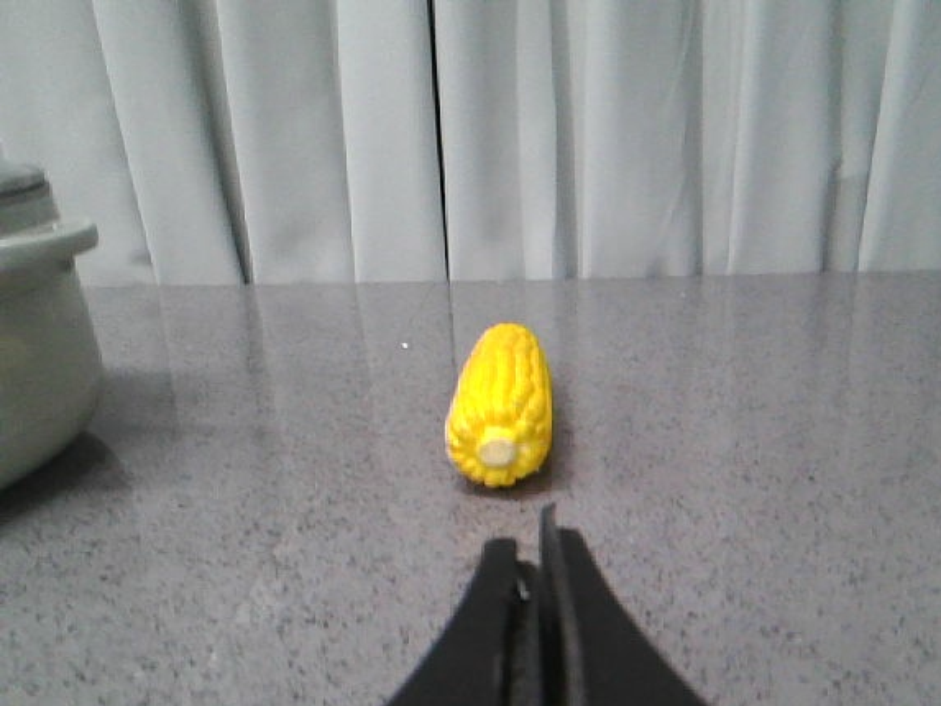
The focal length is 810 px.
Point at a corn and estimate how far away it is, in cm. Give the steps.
Pixel: (498, 422)
Edges: (450, 405), (550, 405)
Size in the image = 550 - 450 = 100 px
Actual size ≈ 4.8 cm
Depth = focal length · actual size / size in the image = 810 · 4.8 / 100 = 38.9 cm
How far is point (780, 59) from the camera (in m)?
0.698
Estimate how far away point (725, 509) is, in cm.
35.7
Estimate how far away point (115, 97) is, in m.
0.723
